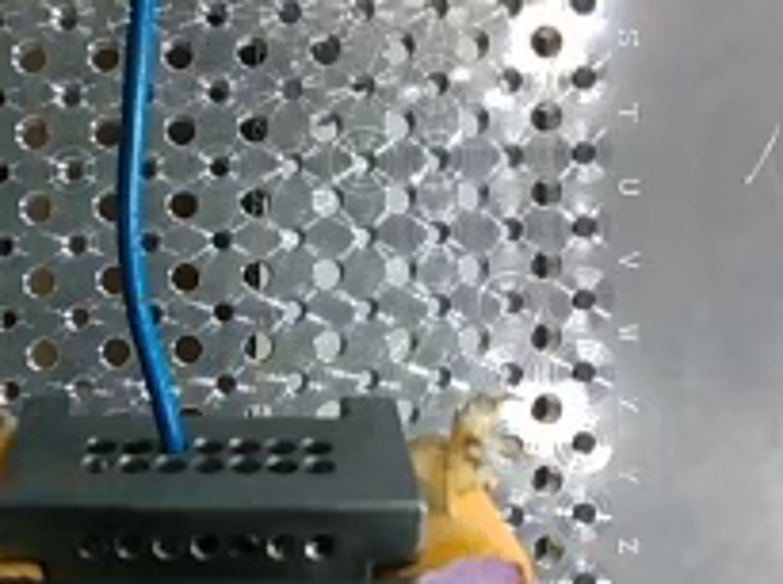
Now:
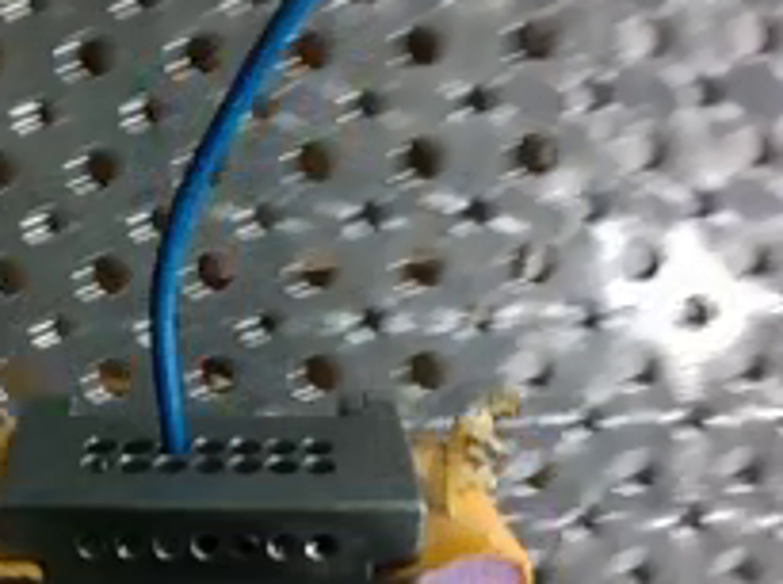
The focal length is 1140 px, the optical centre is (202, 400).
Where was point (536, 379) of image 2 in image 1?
hidden
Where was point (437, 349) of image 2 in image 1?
hidden
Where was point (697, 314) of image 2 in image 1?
hidden
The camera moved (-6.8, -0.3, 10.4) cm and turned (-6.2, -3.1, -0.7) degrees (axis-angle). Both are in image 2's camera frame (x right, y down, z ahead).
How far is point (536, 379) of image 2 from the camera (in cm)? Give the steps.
Same point in image 1: hidden, so can't triangulate
Depth by eye: about 21.7 cm
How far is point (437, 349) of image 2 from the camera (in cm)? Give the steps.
Same point in image 1: hidden, so can't triangulate
Depth by eye: about 21.7 cm
